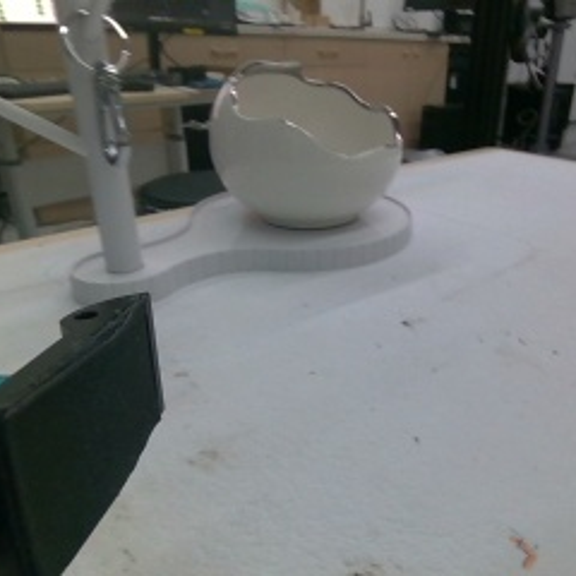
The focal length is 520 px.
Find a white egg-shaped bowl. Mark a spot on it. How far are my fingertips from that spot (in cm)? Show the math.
Where the fingertips would meet: at (399, 322), depth ~ 11.4 cm
White egg-shaped bowl: at (303, 142), depth ~ 31.7 cm
Forward = object depth - fingertip depth = 31.7 - 11.4 = 20.3 cm
Right of the fingertips ~ -4.1 cm
Down from the fingertips ~ -9.6 cm
Straight-line distance = sqrt(forward**2 + right**2 + down**2) = sqrt(20.3**2 + (-4.1)**2 + (-9.6)**2) = 22.8 cm
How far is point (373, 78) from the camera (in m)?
2.589
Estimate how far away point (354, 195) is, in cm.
34.8
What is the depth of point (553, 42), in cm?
270.4
